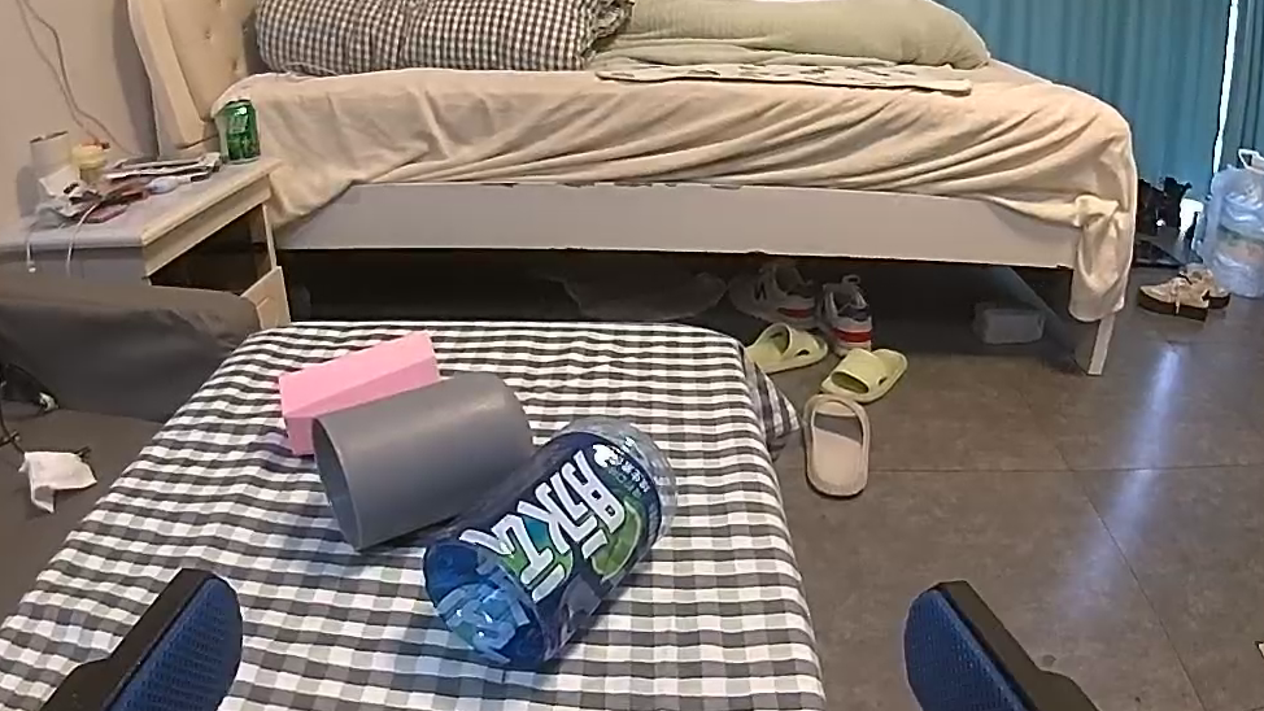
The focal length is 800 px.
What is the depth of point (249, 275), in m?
1.516
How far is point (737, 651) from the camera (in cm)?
32.6
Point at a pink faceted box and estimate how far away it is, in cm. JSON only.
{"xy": [400, 363], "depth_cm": 46.1}
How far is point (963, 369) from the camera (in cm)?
162.0
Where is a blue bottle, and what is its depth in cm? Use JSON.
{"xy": [515, 575], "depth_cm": 29.5}
